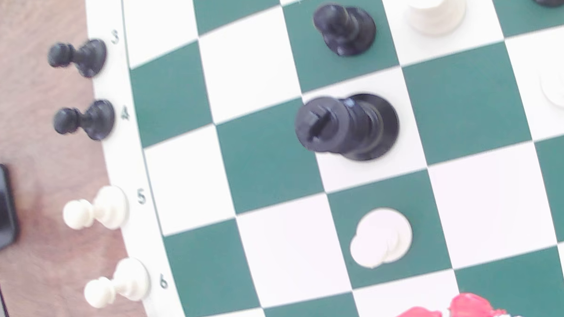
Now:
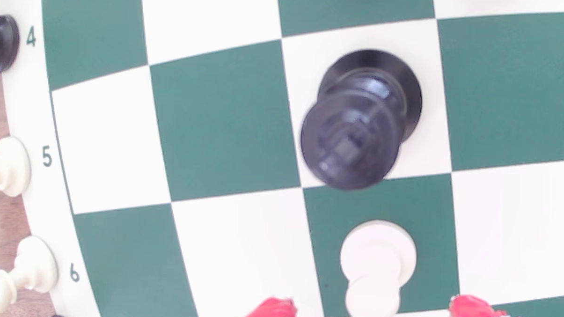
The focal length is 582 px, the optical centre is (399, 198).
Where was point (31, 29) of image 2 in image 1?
[124, 108]
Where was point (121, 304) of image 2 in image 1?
[200, 301]
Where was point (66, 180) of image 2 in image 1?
[157, 211]
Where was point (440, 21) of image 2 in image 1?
[403, 67]
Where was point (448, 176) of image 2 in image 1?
[425, 170]
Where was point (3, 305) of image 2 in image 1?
[103, 303]
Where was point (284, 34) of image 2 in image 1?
[303, 92]
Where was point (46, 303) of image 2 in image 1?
[139, 311]
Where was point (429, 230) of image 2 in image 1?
[418, 210]
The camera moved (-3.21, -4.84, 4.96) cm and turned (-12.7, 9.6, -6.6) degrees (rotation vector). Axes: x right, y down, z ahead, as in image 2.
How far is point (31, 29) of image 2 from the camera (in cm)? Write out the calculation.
In image 1: (124, 108)
Lens distortion: too large to triangulate
Depth ≈ 13.2 cm
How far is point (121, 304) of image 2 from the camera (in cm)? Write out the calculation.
In image 1: (200, 301)
Lens distortion: too large to triangulate
Depth ≈ 15.6 cm
